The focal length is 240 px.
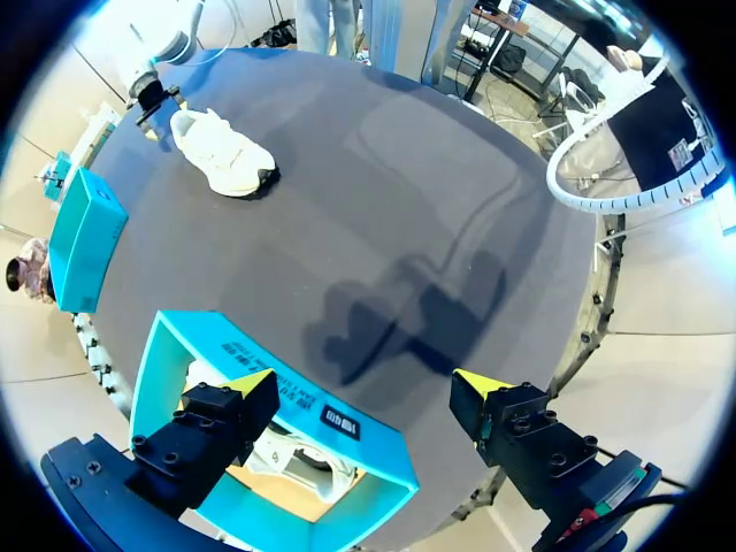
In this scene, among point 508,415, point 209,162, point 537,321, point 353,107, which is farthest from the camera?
point 353,107

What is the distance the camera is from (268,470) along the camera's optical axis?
228 mm

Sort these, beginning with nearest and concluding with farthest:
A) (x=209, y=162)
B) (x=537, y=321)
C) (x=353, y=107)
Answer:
(x=209, y=162), (x=537, y=321), (x=353, y=107)

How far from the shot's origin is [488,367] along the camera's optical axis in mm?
352

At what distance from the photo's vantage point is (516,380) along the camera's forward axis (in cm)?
34.9

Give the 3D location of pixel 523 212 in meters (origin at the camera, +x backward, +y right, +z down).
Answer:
(-0.386, 0.305, -0.134)

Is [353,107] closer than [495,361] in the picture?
No

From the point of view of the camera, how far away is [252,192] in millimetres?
380

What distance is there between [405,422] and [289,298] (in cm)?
27.0

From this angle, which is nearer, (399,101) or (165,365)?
(165,365)

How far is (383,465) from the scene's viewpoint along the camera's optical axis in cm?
21.7

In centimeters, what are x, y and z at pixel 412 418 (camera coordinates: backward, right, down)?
(-34.0, 7.4, 21.8)

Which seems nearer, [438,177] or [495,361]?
[495,361]

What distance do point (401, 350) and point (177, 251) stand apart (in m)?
0.45

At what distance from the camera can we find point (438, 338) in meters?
0.36

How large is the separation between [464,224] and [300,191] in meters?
0.28

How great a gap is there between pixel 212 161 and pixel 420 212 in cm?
36.4

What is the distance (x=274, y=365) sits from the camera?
319 mm

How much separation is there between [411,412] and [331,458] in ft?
0.48

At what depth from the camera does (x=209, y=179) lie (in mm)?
348

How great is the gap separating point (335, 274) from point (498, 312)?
0.903 ft

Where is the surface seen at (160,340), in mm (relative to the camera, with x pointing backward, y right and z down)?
(-227, -269, 78)

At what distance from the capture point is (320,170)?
38.6cm
